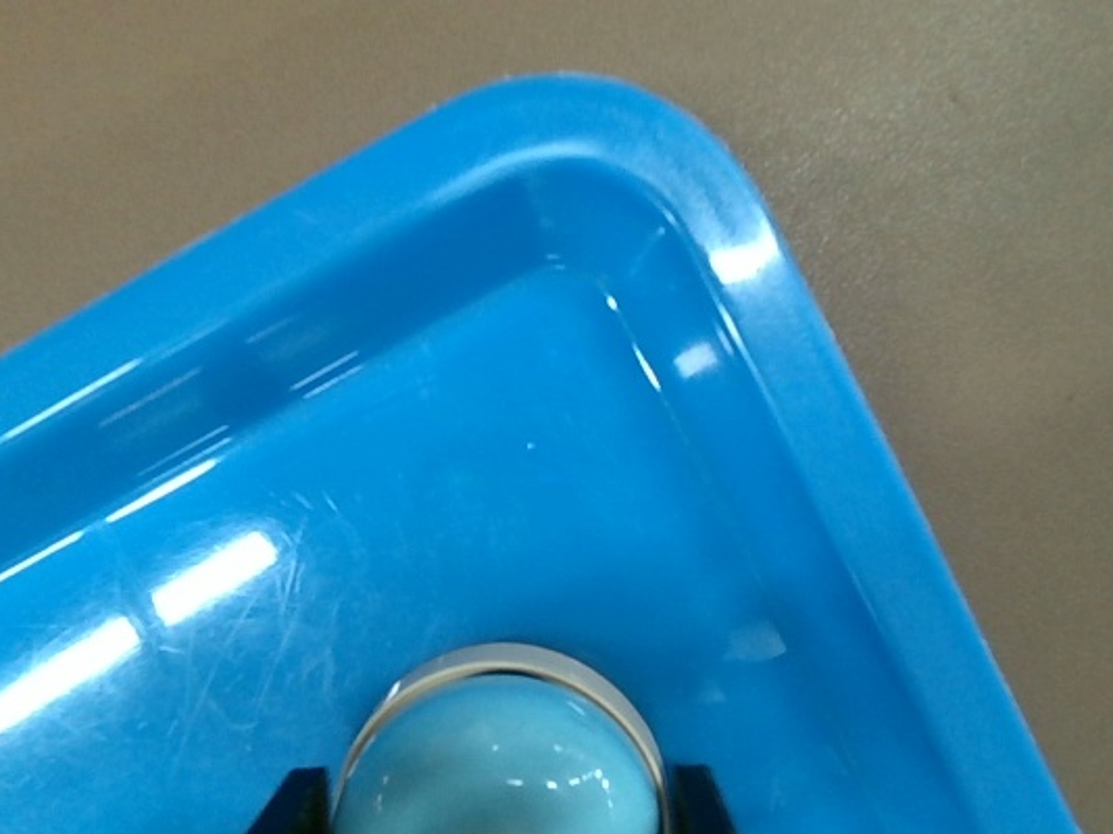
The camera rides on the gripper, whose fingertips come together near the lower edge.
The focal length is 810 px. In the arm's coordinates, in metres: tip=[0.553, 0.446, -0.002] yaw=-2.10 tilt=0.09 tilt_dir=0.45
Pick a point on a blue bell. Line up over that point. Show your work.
Blue bell: pixel (501, 832)
Spot straight below the gripper: (499, 797)
Offset right in the image ≈ 0.006 m
Offset up in the image ≈ 0.012 m (measured parallel to the ground, though from here the point appears below the landing spot)
Image right, in the arm's axes = (cos(yaw), sin(yaw)) = (cos(-2.10), sin(-2.10)) = (-0.505, -0.863)
Image up, in the arm's axes = (-sin(yaw), cos(yaw)) = (0.863, -0.505)
Move = offset right * image right + offset up * image up = 0.006 * (-0.505, -0.863) + 0.012 * (0.863, -0.505) = (0.007, -0.011) m
Goal = tip + move = (0.553, 0.446) + (0.007, -0.011) = (0.560, 0.435) m
Distance to move = sqrt(0.007^2 + (-0.011)^2) = 0.013 m
Already lined up (within 0.02 m)? 0.013 < 0.02, so yes
